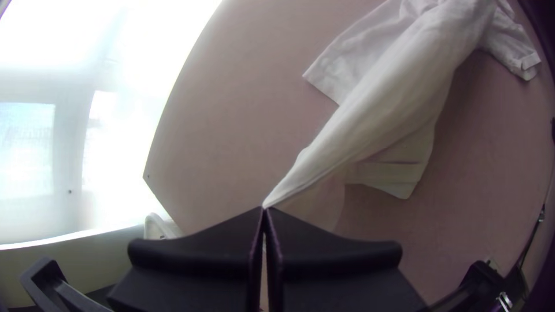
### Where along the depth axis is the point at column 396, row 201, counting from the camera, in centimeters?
I'd estimate 19.6cm.

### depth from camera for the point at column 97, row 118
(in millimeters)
About 364mm.

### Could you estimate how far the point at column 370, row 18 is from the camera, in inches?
About 7.6in.

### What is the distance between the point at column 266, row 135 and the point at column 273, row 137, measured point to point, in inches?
It comes to 0.4in.

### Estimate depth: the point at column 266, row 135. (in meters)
0.276m or so.

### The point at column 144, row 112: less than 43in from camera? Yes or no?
yes

